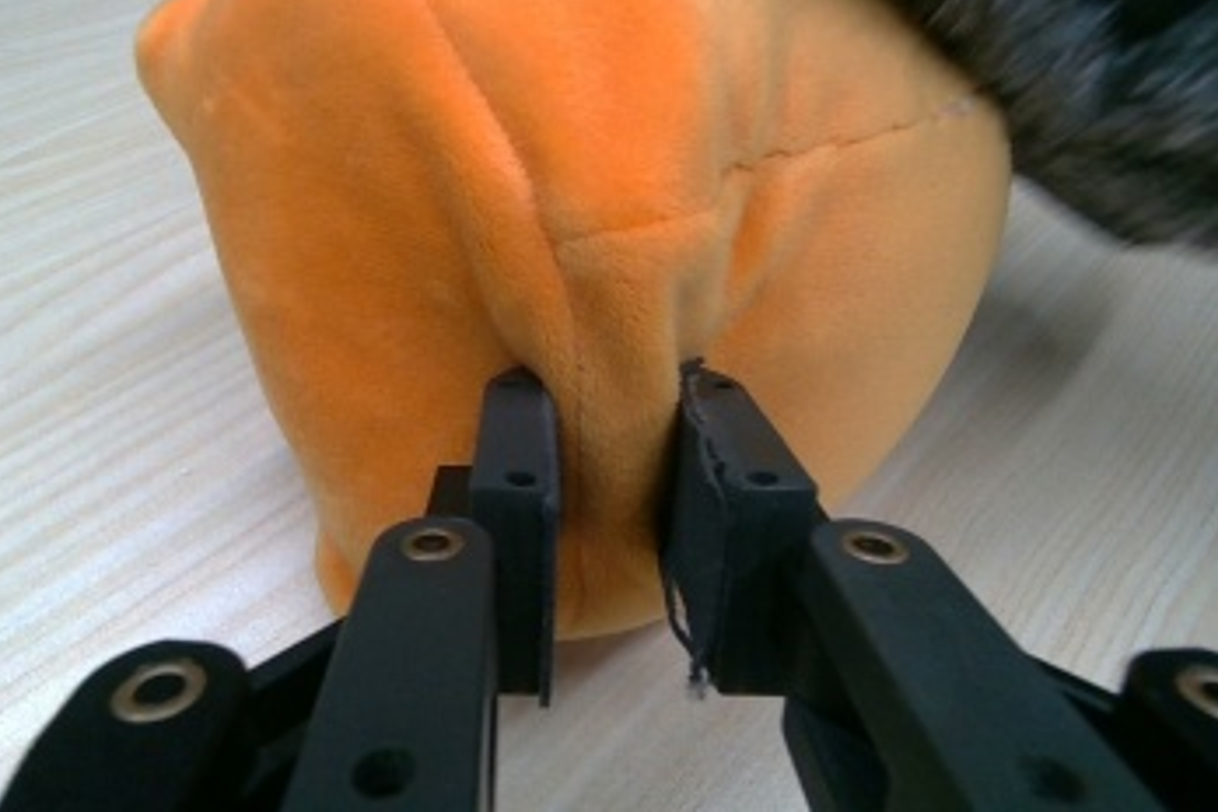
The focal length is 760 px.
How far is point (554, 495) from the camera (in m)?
0.075
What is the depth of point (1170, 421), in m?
0.185
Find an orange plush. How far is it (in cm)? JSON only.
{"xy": [589, 176], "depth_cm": 9.3}
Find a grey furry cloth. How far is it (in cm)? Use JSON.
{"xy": [1128, 61], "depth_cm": 11.0}
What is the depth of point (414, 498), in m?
0.101
